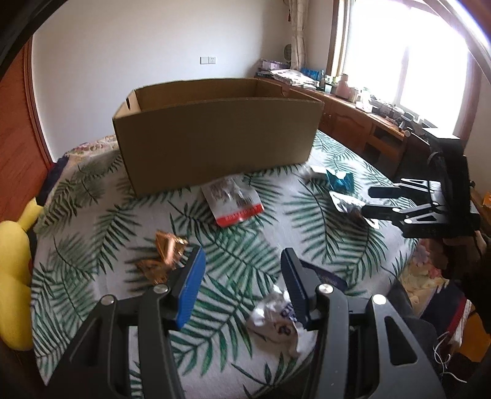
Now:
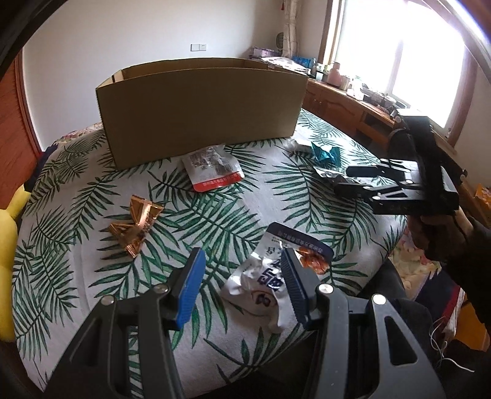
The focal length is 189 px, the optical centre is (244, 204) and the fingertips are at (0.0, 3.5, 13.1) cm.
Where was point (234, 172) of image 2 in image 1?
[254, 205]
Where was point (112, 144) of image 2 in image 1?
[130, 173]
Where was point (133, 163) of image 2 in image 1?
[152, 191]
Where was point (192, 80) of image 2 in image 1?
[213, 112]
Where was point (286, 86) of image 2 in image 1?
[302, 114]
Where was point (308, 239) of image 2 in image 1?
[325, 273]
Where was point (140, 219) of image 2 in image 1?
[167, 256]
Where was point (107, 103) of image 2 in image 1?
[125, 134]
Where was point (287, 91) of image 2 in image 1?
[303, 119]
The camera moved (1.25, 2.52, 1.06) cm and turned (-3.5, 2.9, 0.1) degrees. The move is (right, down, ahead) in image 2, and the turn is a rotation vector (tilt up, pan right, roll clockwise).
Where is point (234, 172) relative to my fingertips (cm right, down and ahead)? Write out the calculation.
Match in image 1: (254, 205)
Lens distortion: small
Corrected for the turn = (254, 205) rotated by (3.5, -2.9, -0.1) degrees = (244, 193)
Disparity in y = 193 - 172 = 21 px
Pixels from centre = 193 - 204 = -11 px
Depth = (focal length × move down - pixels from centre × move ahead) / disparity = (189 × 2.52 - (-11) × 1.06) / 21 = (476.28 - (-11.66)) / 21 = 487.94 / 21 = 23.2 cm
Right of the camera = (x - centre x) × depth / focal length = (234 - 244) × 23.2 / 189 = -1.2 cm
Down from the camera = (y - centre y) × depth / focal length = (172 - 204) × 23.2 / 189 = -3.9 cm
From the fingertips = (right, down, depth) - fingertips = (-1.2, -3.9, 23.2) - (0.0, 3.5, 13.1) = (-1.2, -7.4, 10.1) cm
Between the fingers? no
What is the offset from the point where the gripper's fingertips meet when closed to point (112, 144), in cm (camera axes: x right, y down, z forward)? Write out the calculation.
Match in image 1: (130, 173)
Lens distortion: too large to triangulate
Estimated depth ≈ 18.4 cm
Right of the camera ≈ -16.4 cm
Down from the camera ≈ -7.5 cm
From the fingertips = (right, down, depth) - fingertips = (-16.4, -7.5, 18.4) - (0.0, 3.5, 13.1) = (-16.4, -11.0, 5.3) cm
Between the fingers? no
